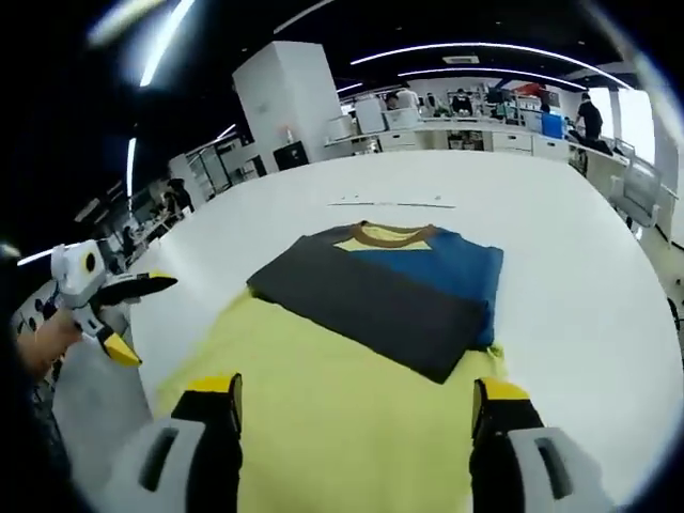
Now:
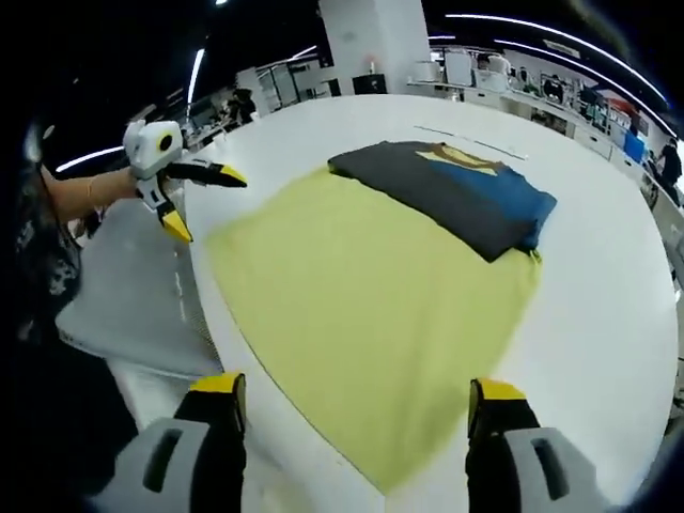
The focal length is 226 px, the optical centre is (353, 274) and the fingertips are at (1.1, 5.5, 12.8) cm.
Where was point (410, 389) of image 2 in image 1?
out of view
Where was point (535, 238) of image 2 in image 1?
[491, 328]
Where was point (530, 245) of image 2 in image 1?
[486, 341]
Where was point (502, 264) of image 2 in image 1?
[457, 378]
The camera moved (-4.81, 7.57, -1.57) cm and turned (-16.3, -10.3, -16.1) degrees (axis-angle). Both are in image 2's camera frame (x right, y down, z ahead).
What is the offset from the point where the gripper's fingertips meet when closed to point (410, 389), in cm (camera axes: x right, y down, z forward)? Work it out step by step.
Match in image 1: out of view, so can't triangulate
Depth ≈ 13.5 cm
Right of the camera ≈ 3.9 cm
Down from the camera ≈ 7.7 cm
Offset = (right, down, depth) - fingertips = (3.9, 7.7, 13.5) - (1.1, 5.5, 12.8) = (2.8, 2.2, 0.7) cm
Between the fingers? no
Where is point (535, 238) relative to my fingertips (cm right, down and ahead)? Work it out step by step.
Match in image 1: (491, 328)
Lens distortion: too large to triangulate
Depth ≈ 17.9 cm
Right of the camera ≈ 19.3 cm
Down from the camera ≈ -3.8 cm
Offset = (right, down, depth) - fingertips = (19.3, -3.8, 17.9) - (1.1, 5.5, 12.8) = (18.2, -9.3, 5.1) cm
Between the fingers? no
